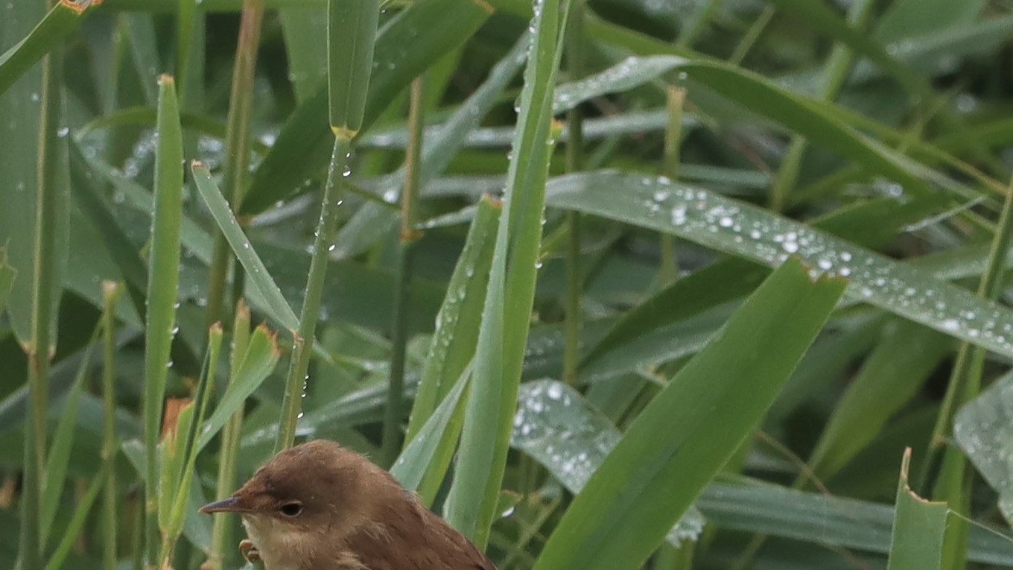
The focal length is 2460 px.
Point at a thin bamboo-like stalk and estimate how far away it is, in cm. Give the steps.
Position in the image: (402, 278)
Edge pixels: (386, 466), (418, 78)
Size in the image = √((418 - 386)² + (466 - 78)²) = 389 px
Actual size ≈ 12.1 cm
Distance from the camera = focal length · actual size / size in the image = 2460 · 12.1 / 389 = 76.5 cm
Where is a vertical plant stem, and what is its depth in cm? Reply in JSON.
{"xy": [106, 472], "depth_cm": 80.1}
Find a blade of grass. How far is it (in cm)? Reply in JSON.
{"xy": [675, 446], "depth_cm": 64.8}
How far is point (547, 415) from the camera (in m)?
0.802
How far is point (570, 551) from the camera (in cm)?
66.8
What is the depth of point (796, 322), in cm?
63.4
